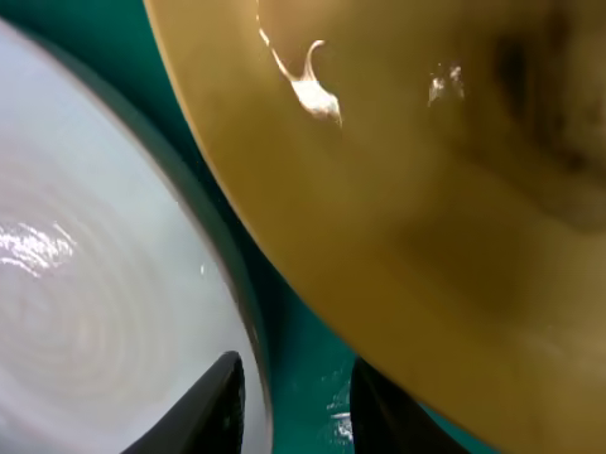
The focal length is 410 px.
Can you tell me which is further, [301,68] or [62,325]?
[62,325]

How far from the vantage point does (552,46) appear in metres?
0.072

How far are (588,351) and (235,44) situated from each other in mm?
96

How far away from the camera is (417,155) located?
8.3 cm

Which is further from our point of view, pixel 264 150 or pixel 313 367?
pixel 313 367

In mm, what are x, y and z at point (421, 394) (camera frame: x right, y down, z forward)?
(26, 36, 89)

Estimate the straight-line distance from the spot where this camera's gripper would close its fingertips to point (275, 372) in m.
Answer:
0.026

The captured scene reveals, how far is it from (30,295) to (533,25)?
14.6cm

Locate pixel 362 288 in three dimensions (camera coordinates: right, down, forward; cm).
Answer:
(1.3, 1.4, 9.2)

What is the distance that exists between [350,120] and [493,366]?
6.1 cm

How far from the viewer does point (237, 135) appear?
8.6 cm

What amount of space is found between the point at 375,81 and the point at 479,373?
65 mm

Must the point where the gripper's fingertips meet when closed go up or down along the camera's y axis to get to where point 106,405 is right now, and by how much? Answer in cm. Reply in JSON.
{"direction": "down", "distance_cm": 2.6}

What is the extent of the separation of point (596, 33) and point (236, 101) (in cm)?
6.6

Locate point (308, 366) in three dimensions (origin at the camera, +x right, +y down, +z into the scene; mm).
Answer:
(2, 39, 115)

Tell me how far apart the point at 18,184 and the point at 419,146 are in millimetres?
104

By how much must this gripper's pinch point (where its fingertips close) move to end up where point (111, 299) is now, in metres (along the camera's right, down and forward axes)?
(-0.053, -0.014, 0.021)

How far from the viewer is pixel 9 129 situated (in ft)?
0.343

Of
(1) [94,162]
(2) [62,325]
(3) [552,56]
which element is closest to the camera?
(3) [552,56]

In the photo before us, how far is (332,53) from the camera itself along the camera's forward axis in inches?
3.10

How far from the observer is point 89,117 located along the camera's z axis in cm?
9.7

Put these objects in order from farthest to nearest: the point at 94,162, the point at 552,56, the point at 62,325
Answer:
the point at 62,325 → the point at 94,162 → the point at 552,56

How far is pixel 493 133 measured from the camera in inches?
3.07

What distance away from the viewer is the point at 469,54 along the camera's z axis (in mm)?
74

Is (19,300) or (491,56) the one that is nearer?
(491,56)

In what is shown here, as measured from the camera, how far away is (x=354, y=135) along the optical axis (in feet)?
0.276

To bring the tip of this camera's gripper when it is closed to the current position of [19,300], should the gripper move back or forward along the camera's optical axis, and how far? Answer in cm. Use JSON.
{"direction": "forward", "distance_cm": 3.1}
